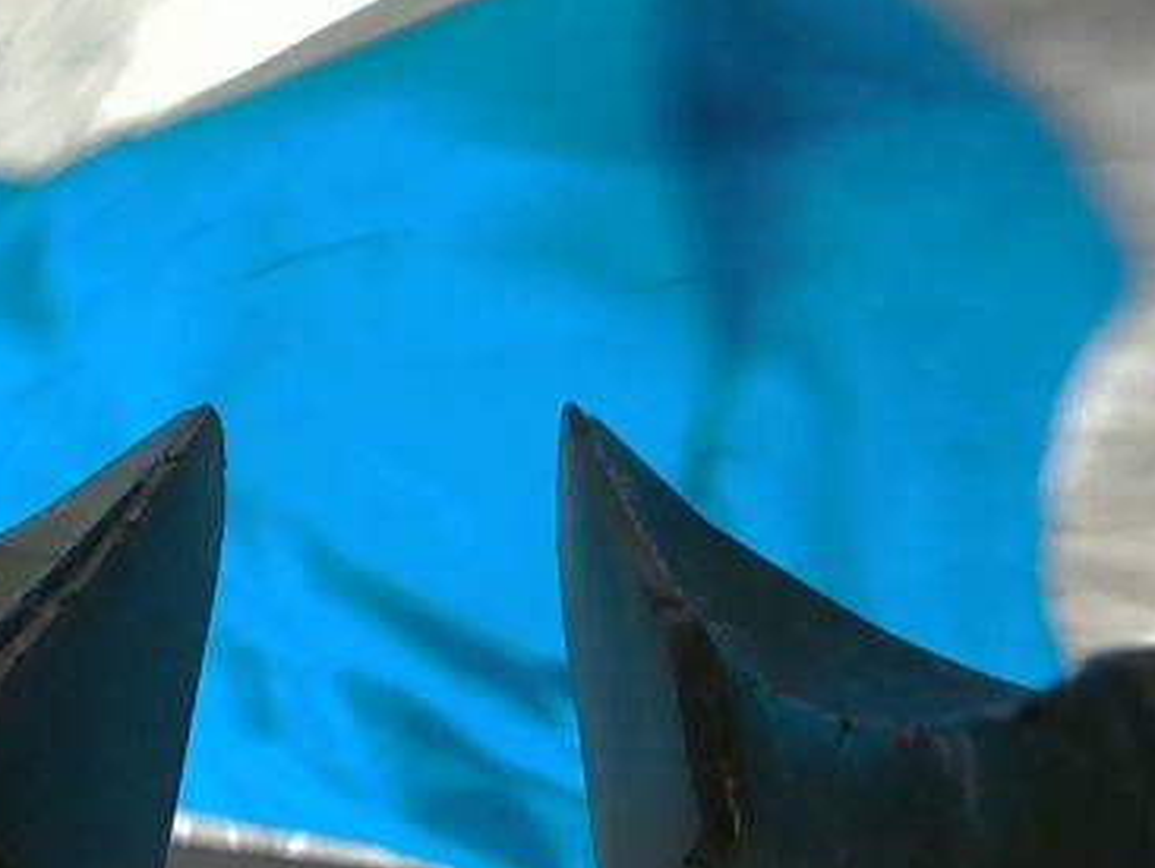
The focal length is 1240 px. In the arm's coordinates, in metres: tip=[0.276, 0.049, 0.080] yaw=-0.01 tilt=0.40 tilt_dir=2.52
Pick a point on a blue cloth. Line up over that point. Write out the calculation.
Blue cloth: at (695, 184)
Where the gripper would land: (529, 180)
Error right in the image ~ 0.026 m
Error up in the image ~ 0.002 m
Image right, in the arm's axes = (cos(yaw), sin(yaw)) = (cos(-0.01), sin(-0.01)) = (1.000, -0.010)
Image up, in the arm's axes = (-sin(yaw), cos(yaw)) = (0.010, 1.000)
Move = error right * image right + error up * image up = 0.026 * (1.000, -0.010) + 0.002 * (0.010, 1.000) = (0.026, 0.002) m
Goal = tip + move = (0.276, 0.049) + (0.026, 0.002) = (0.302, 0.051) m
Distance to move = sqrt(0.026**2 + 0.002**2) = 0.026 m
Already lined up (within 0.02 m)? 0.026 >= 0.02, so no
